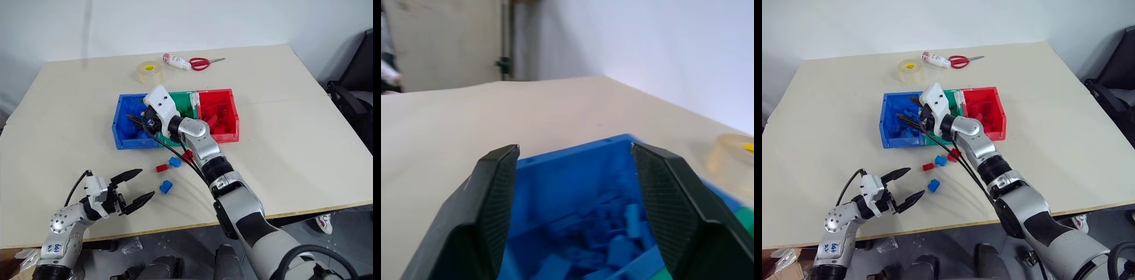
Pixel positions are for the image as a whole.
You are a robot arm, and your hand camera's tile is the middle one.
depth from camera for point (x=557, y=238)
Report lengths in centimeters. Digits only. 22.0
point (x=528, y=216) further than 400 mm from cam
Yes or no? No.
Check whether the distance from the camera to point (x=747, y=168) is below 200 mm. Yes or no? No.
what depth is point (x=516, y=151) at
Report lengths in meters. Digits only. 0.097
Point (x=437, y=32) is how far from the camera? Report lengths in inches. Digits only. 37.0
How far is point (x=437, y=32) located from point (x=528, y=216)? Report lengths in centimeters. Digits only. 101.1
